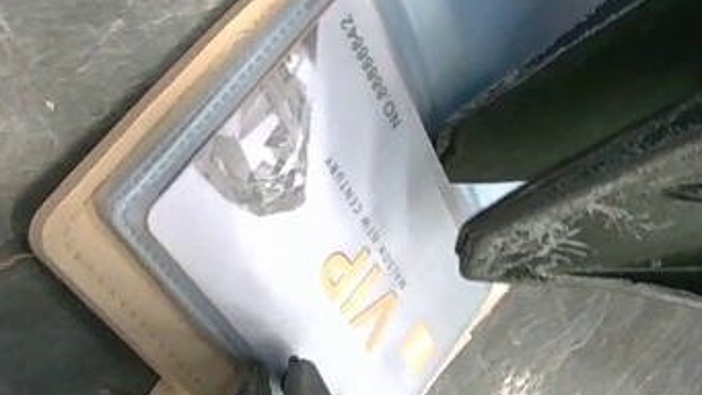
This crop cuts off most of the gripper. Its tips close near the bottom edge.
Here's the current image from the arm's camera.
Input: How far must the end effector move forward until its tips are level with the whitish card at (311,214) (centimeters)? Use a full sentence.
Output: For the fingertips to be even with the whitish card at (311,214), the arm must advance 2.0 cm.
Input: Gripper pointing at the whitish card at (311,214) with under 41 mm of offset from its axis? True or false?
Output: true
